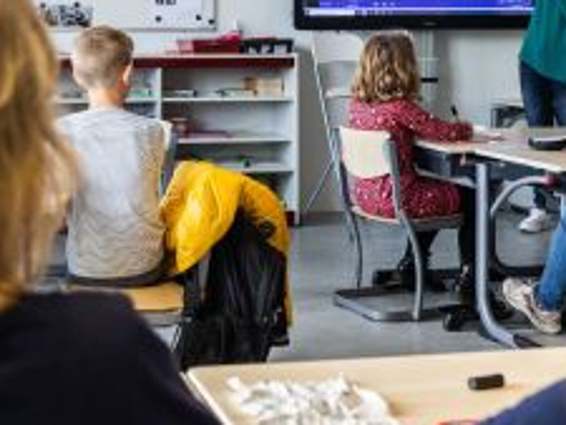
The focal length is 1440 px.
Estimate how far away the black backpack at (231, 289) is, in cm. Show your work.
Opposite edges: (242, 210), (242, 363)
Physical size ≈ 38.4 cm
Size in the image = 363 − 210 = 153 px
Depth = focal length × physical size ÷ size in the image = 1440 × 38.4 ÷ 153 = 361.4 cm
